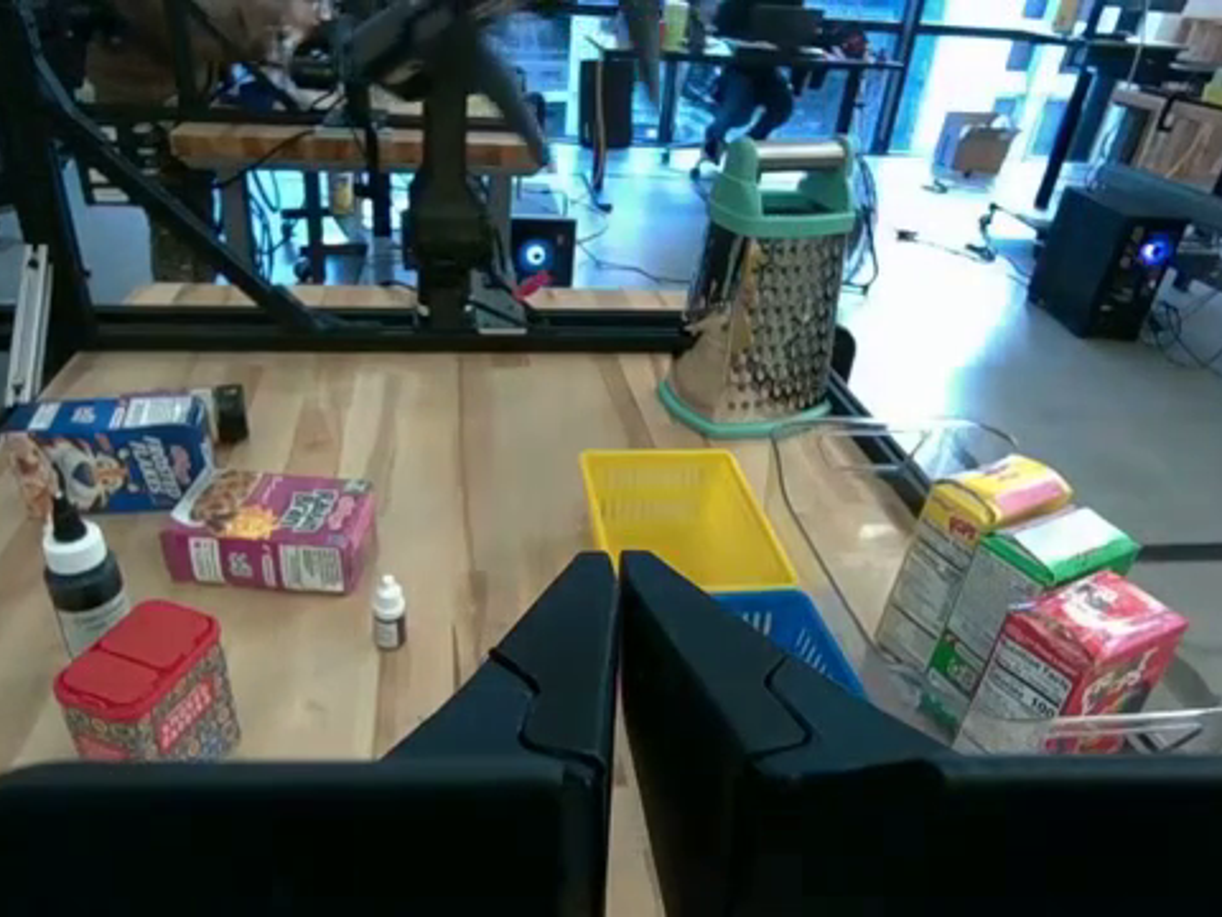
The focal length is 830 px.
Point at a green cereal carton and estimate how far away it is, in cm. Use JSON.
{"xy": [1047, 551], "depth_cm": 39.0}
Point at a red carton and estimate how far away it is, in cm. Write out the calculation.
Position in the image: (141, 691)
Opposite edges: (54, 685), (227, 678)
Size in the image = √((227 - 54)² + (685 - 678)²) = 173 px
Actual size ≈ 7.5 cm
Depth = focal length · actual size / size in the image = 830 · 7.5 / 173 = 36.0 cm
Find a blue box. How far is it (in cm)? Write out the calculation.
Position in the image: (126, 447)
Opposite edges: (105, 399), (111, 511)
Size in the image = √((111 - 105)² + (511 - 399)²) = 112 px
Actual size ≈ 7.9 cm
Depth = focal length · actual size / size in the image = 830 · 7.9 / 112 = 58.5 cm
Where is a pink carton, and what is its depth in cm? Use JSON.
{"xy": [266, 531], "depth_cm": 51.6}
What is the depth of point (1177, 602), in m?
1.94
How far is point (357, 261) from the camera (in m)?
2.89
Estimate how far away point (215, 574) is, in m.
0.53
